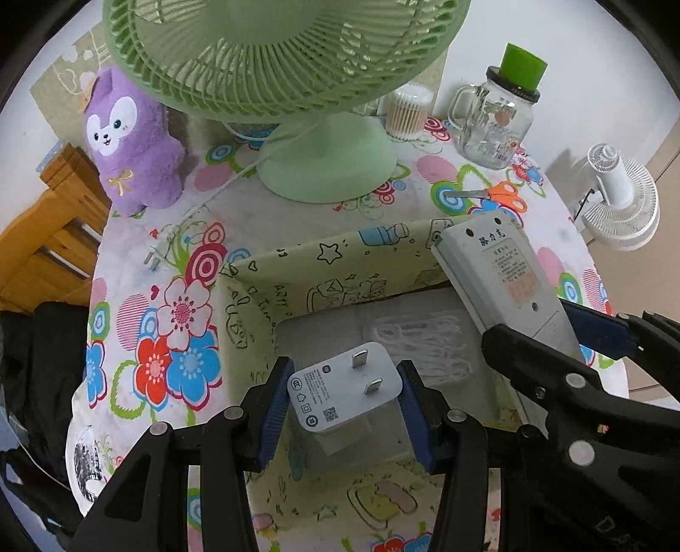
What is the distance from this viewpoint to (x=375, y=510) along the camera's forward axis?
0.325 feet

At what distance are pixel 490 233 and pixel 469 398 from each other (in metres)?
0.151

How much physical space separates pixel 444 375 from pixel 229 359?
0.490 feet

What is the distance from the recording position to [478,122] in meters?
0.245

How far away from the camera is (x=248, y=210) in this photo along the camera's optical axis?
0.875 ft

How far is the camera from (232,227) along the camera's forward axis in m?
0.259

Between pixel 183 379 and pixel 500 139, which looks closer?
pixel 183 379

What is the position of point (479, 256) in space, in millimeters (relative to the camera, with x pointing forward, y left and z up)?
(99, -58, 17)

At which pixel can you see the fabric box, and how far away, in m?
[264,314], 0.170 m

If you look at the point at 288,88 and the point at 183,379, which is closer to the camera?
the point at 288,88

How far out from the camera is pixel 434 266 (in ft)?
0.577

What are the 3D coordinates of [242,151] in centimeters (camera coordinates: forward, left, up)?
(30.4, 14.0, 20.1)

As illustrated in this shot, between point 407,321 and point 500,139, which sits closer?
point 407,321

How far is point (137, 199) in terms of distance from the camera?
9.42 inches

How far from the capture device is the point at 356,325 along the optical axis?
214 mm

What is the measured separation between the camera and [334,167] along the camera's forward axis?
0.866 feet

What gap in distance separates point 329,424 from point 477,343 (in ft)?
0.530

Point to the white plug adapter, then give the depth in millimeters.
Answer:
(344, 388), 104 millimeters

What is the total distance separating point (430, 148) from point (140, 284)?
0.410m
